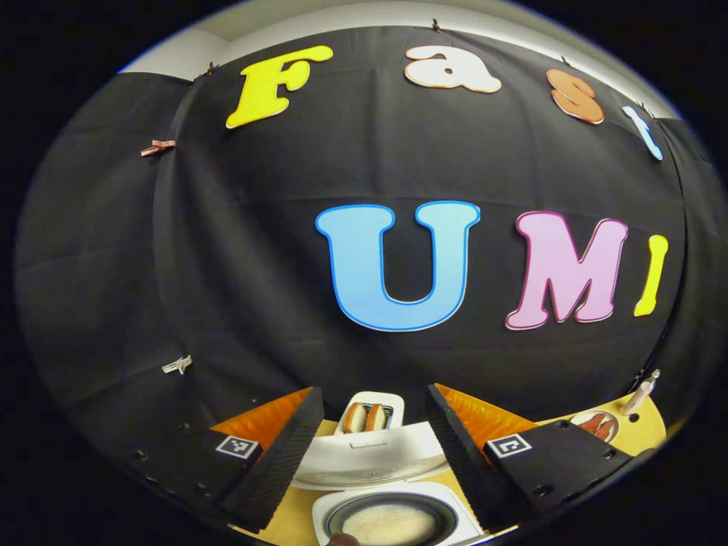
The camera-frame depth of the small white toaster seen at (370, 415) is 41.9cm.
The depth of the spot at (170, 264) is 50.6cm.
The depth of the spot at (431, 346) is 51.8cm.
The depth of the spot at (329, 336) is 55.6cm.
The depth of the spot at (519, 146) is 37.8cm.
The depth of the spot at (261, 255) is 53.4cm.
